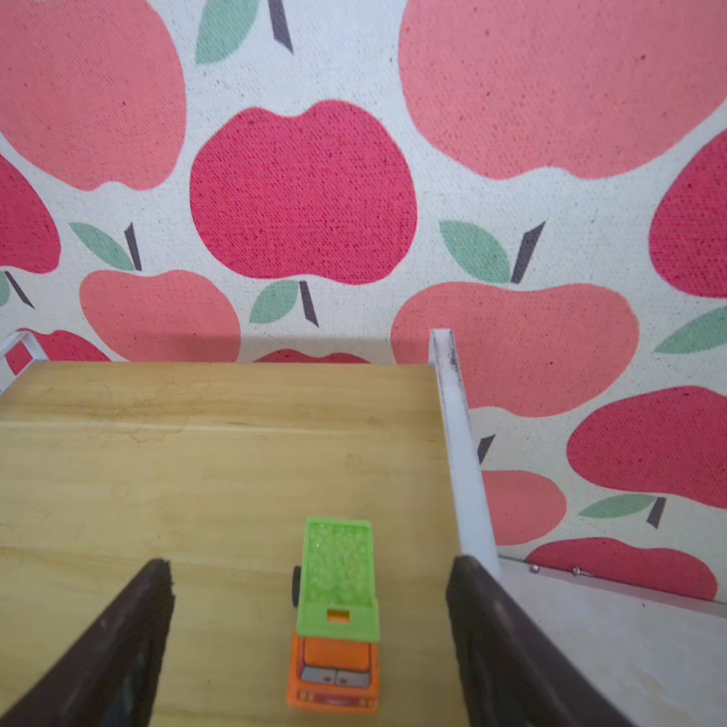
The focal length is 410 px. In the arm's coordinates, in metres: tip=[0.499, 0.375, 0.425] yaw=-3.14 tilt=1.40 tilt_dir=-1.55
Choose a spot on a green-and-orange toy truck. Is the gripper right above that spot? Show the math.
Green-and-orange toy truck: at (333, 677)
Where the gripper would land: (321, 651)
Gap right in the picture: about 0.003 m
Gap up in the picture: about -0.004 m
Picture right, in the arm's axes = (cos(yaw), sin(yaw)) = (cos(-3.14), sin(-3.14)) = (-1.000, -0.002)
Picture up, in the arm's axes = (-sin(yaw), cos(yaw)) = (0.002, -1.000)
Move = gap right * picture right + gap up * picture up = 0.003 * (-1.000, -0.002) + (-0.004) * (0.002, -1.000) = (-0.003, 0.004) m
Goal = tip + move = (0.499, 0.375) + (-0.003, 0.004) = (0.496, 0.379) m
Distance to move = sqrt((-0.003)^2 + 0.004^2) = 0.005 m
Lined up (within 0.02 m)? 0.005 < 0.02, so yes
